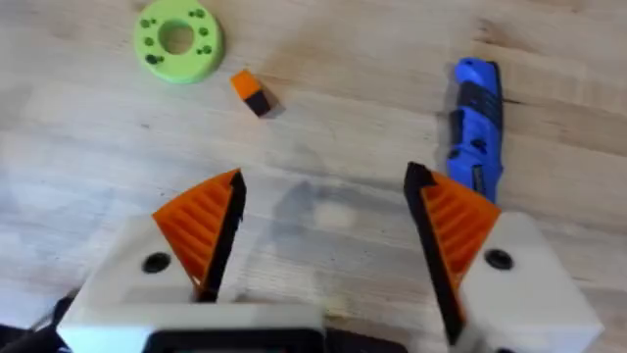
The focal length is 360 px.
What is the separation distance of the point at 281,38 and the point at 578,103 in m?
0.34

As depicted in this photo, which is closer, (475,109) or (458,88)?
(475,109)

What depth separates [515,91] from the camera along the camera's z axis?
39.8 centimetres

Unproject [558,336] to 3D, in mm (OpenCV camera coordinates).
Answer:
(80, 55, 119)

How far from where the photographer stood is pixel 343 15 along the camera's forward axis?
1.299 feet

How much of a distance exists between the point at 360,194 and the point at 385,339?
154 mm

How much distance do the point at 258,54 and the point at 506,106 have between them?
0.28 metres

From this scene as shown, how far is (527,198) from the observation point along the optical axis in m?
0.39

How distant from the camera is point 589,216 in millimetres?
391

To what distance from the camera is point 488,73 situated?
365 millimetres

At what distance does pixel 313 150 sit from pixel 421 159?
0.385 feet

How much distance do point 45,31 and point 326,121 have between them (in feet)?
1.04

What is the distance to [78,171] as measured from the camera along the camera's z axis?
0.38m

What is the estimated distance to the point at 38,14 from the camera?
387 mm

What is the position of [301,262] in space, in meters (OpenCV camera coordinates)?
(-0.018, 0.096, 0.381)

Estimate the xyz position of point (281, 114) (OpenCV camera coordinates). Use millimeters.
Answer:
(-39, -62, 389)

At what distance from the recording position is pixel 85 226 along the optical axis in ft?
1.24

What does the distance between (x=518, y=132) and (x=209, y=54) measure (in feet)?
1.13

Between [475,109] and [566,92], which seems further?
[566,92]

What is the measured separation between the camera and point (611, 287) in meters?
0.39
